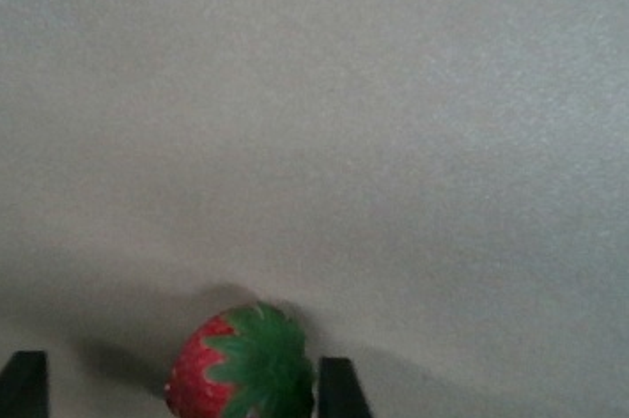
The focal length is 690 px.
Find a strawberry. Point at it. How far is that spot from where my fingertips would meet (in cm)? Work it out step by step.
Where the fingertips would meet: pixel (182, 412), depth: about 16.4 cm
Strawberry: pixel (241, 379), depth: about 14.0 cm
Ahead = object depth - fingertip depth = 14.0 - 16.4 = -2.4 cm
Right of the fingertips: about 1.4 cm
Down from the fingertips: about -1.6 cm
Total distance = sqrt(ahead^2 + right^2 + down^2) = sqrt((-2.4)^2 + 1.4^2 + (-1.6)^2) = 3.2 cm
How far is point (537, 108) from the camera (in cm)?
15.5
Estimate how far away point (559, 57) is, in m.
0.15
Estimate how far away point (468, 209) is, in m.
0.16
